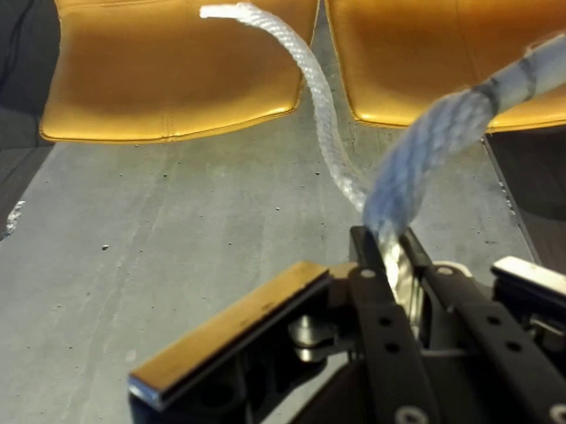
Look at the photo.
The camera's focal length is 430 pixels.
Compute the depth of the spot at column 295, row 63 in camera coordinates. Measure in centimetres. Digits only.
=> 55.8
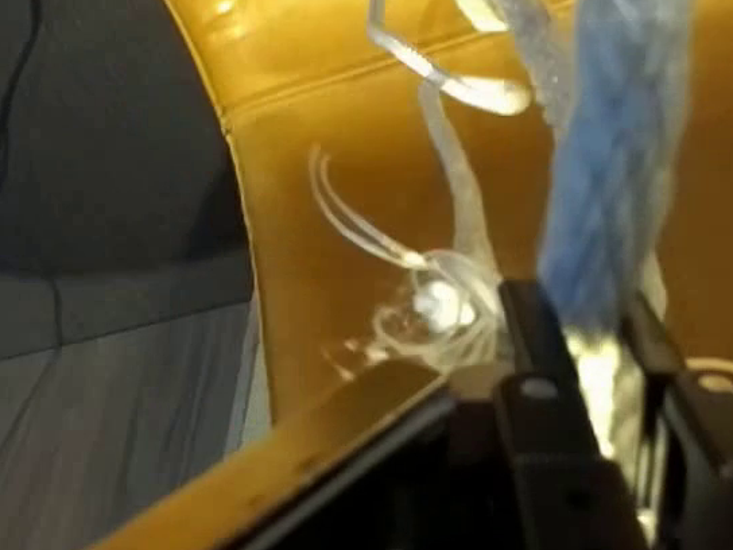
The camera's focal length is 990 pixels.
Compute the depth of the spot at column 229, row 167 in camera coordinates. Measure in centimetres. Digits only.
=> 150.4
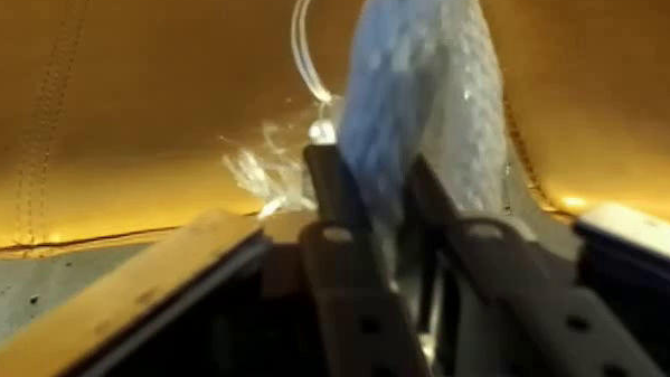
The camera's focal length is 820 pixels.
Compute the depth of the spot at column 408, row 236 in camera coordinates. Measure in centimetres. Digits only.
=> 14.9
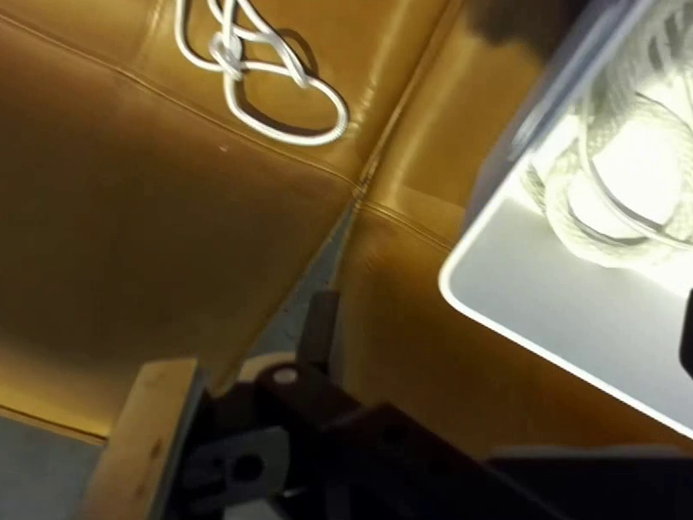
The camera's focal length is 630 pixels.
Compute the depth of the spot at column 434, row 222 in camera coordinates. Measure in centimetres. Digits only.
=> 52.4
